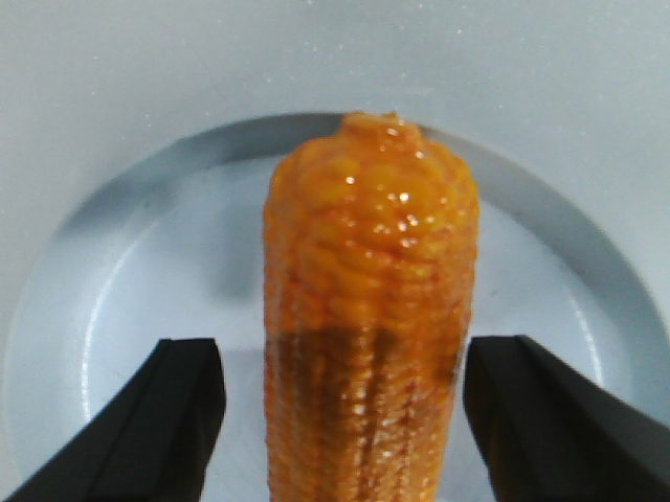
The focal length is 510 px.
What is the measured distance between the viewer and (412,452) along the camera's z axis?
11.5cm

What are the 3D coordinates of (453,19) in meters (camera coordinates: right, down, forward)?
(0.031, -0.055, 0.130)

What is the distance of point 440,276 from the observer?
101mm

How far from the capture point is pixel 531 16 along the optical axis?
0.420 ft

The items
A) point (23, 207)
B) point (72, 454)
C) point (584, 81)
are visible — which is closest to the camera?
point (72, 454)

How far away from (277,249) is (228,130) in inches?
2.00

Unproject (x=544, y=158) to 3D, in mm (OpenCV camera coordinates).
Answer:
(55, -21, 133)

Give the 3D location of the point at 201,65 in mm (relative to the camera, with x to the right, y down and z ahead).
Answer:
(-35, -46, 138)

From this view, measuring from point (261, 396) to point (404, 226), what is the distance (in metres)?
0.087

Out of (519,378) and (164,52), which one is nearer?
(519,378)

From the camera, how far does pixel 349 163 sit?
3.83 inches

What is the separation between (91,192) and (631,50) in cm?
14.8

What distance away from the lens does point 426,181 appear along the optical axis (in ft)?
0.322

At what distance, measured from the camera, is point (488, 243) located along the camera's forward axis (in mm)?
139

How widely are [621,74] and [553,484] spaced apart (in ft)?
0.333

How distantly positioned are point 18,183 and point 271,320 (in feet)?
0.301

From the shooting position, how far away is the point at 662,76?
0.128 m

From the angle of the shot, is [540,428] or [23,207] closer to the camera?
[540,428]

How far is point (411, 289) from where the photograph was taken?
99 millimetres

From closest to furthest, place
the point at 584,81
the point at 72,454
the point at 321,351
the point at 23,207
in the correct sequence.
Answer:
the point at 72,454 → the point at 321,351 → the point at 584,81 → the point at 23,207

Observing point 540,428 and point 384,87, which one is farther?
point 384,87

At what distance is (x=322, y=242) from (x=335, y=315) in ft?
0.048

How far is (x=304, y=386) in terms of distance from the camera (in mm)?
109
